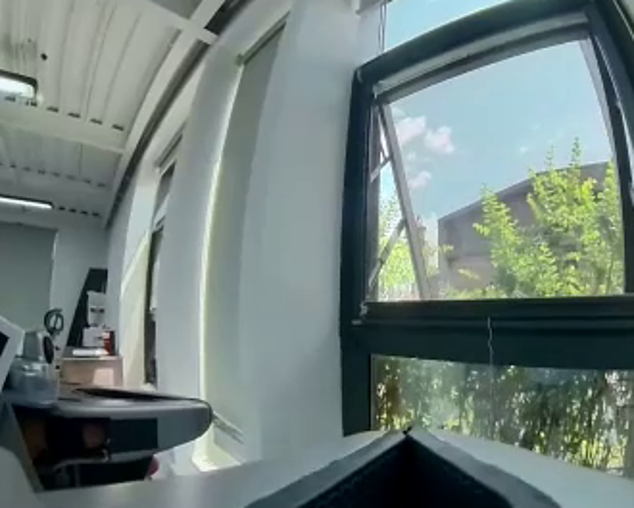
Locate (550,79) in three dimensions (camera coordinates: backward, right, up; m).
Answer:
(-0.557, 0.575, 0.495)

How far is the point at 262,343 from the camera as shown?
607 millimetres

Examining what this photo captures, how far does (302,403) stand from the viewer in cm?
64.6

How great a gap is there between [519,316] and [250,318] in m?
0.555

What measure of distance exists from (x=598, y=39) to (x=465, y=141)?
43.5 centimetres

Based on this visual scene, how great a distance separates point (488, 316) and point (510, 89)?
644 mm

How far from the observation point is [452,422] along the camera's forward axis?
2.009ft

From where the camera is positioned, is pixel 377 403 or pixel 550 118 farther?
pixel 377 403

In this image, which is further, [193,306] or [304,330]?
[193,306]

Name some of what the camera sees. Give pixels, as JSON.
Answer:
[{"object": "cord", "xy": [490, 347]}]

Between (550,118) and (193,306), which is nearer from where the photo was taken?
(550,118)

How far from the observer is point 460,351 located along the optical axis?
1.766ft

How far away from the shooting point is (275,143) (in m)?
0.686

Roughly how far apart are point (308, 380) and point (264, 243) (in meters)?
0.330

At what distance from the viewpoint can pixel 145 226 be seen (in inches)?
114.03

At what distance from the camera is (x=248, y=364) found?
622mm

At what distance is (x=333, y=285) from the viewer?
2.513 ft

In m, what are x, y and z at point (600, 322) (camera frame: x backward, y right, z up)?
(-0.335, 0.477, -0.111)
